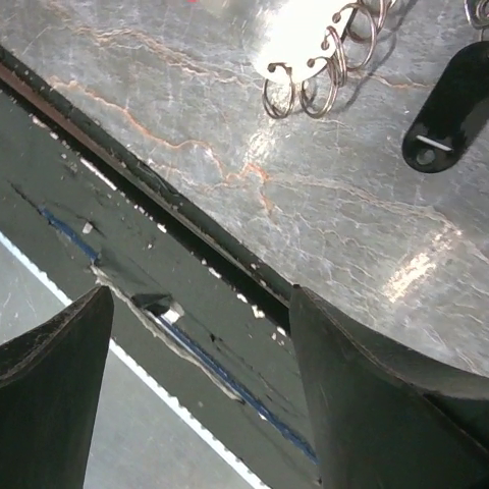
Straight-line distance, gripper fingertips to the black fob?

11.5 cm

